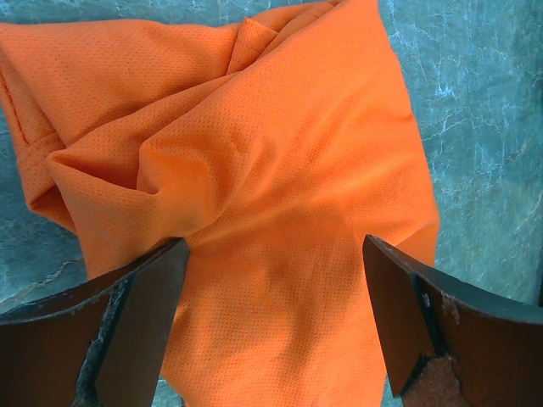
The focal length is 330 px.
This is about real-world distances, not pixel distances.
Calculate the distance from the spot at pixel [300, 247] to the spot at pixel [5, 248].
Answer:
About 11.6 centimetres.
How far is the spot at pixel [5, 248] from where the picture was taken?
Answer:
About 11.6 centimetres.
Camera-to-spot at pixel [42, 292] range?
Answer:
About 12.5 centimetres.
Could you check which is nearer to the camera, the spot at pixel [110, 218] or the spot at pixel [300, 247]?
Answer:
The spot at pixel [110, 218].
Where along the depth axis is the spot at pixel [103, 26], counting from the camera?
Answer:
About 11.6 centimetres.
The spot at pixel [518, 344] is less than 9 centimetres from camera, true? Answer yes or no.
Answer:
Yes.
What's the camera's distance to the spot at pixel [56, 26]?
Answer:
About 11.0 centimetres.
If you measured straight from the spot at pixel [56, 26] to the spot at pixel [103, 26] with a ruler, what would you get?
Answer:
About 1.4 centimetres.
